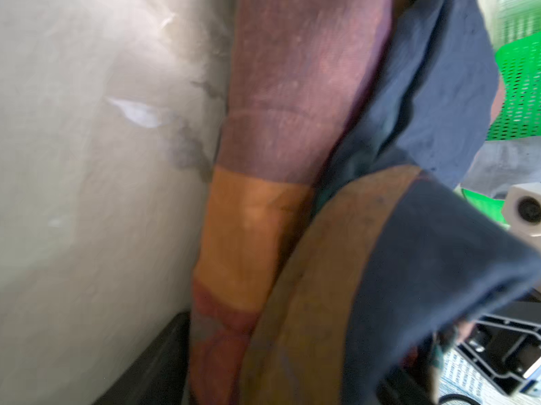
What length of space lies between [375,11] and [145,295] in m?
0.114

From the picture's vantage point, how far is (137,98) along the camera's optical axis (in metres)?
0.072

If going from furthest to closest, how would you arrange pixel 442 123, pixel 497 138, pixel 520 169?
pixel 497 138 > pixel 520 169 > pixel 442 123

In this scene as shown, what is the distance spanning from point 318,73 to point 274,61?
1.2 cm

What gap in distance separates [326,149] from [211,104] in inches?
1.93

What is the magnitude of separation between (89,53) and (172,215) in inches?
2.06

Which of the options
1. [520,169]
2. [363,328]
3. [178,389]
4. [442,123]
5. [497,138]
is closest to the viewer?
[363,328]

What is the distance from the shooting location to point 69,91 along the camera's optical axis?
61mm

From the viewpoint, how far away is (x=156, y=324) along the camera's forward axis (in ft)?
0.295

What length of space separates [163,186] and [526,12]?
2.557ft

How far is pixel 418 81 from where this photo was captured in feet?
0.262

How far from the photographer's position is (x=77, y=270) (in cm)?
7.0

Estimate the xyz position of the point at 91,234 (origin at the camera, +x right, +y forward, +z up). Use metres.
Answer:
(-0.056, 0.070, -0.009)

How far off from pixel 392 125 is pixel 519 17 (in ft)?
2.359

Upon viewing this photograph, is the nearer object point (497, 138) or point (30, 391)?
point (30, 391)

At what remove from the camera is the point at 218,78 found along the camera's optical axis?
0.292 feet

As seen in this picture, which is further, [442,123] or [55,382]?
[442,123]

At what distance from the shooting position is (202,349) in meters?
0.072

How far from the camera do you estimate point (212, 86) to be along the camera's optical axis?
0.289ft

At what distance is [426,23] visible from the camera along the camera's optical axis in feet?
0.247

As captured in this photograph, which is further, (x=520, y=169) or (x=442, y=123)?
(x=520, y=169)

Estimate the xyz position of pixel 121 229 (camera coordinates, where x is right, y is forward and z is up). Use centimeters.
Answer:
(-5.0, 7.6, -0.8)

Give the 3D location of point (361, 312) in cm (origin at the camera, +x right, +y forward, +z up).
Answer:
(2.2, 5.7, -2.5)
